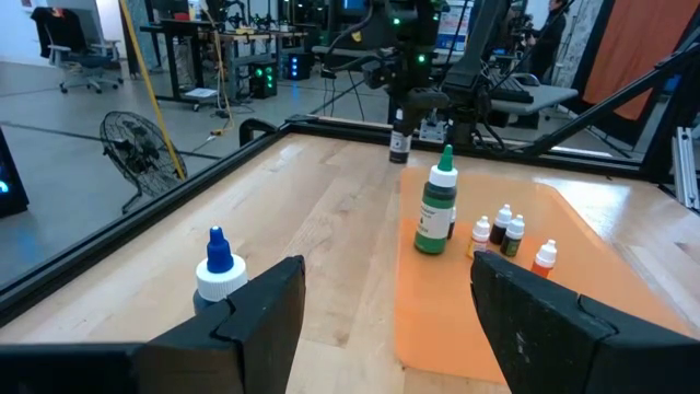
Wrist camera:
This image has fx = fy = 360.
Before approaching the blue-capped bottle @ x=222, y=275, how far must I move horizontally and vertically to be lined up? Left: 8.2 cm, down: 4.9 cm
Please estimate the fingertips' distance from the small white bottle @ x=479, y=231. Approximately 29.6 cm
What's the approach distance from the fingertips to the blue-capped bottle @ x=222, y=275? Approximately 7.1 cm
